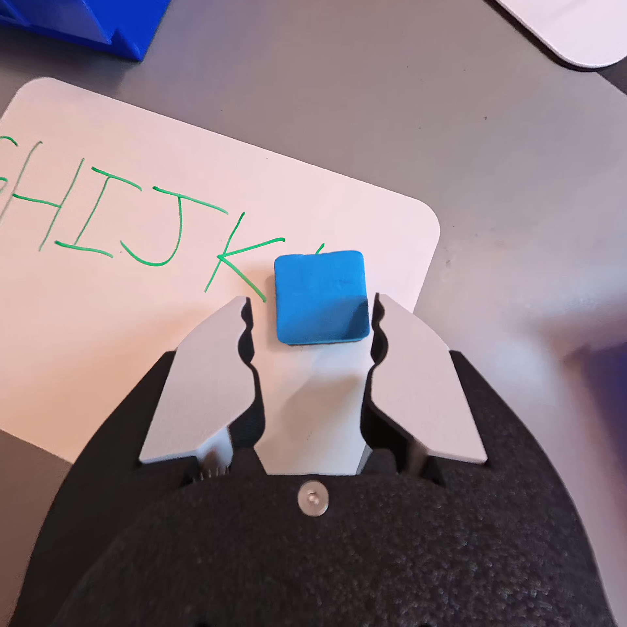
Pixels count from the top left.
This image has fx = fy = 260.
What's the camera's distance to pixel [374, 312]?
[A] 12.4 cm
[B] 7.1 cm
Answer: A
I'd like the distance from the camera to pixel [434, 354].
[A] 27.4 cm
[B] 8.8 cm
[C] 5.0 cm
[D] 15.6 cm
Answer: B
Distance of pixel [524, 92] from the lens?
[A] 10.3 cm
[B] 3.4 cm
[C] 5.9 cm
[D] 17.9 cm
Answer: D
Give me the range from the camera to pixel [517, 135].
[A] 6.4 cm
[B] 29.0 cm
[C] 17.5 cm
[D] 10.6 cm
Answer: C
